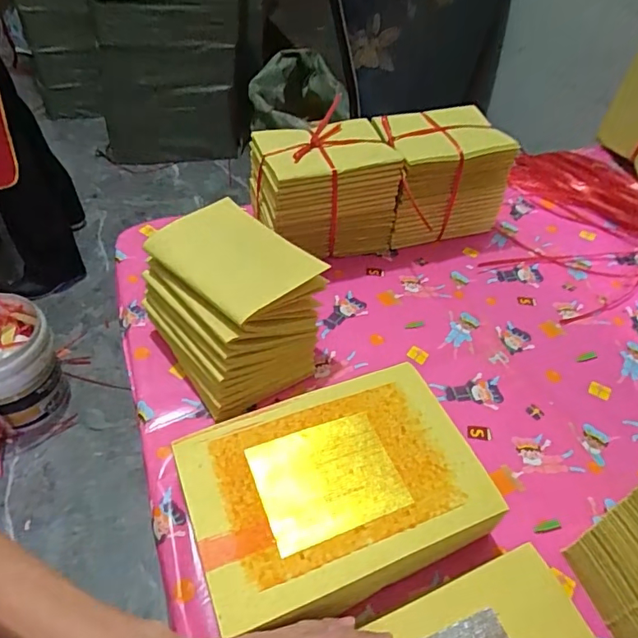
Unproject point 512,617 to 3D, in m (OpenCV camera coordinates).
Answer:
(0.139, 0.215, 0.366)

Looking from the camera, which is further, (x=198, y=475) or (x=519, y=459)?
(x=519, y=459)

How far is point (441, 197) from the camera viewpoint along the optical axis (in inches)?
25.53

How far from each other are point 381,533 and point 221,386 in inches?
7.48

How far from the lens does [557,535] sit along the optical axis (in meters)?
0.440

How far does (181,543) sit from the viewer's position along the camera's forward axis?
42.2 cm

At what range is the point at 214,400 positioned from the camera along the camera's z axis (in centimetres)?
47.4

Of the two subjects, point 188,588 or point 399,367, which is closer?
point 188,588

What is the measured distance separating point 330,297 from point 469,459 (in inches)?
10.67

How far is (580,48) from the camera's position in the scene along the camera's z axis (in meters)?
1.730

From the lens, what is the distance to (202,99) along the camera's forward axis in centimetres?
201.7

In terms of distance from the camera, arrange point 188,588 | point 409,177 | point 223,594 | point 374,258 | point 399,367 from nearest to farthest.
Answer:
1. point 223,594
2. point 188,588
3. point 399,367
4. point 409,177
5. point 374,258

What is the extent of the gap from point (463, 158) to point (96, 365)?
1198 mm

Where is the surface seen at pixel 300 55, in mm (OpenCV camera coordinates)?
(-56, -798, 1537)

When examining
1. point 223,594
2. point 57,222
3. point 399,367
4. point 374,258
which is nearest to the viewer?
point 223,594

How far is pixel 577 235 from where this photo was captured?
0.718 m

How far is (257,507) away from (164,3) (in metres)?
1.833

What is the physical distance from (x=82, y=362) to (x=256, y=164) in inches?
41.83

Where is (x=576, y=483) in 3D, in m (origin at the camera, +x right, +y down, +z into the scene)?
(0.240, 0.153, 0.473)

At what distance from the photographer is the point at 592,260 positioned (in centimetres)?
68.6

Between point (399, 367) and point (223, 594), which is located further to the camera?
point (399, 367)

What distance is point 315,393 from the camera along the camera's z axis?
0.454 m

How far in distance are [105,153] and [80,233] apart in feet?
1.374
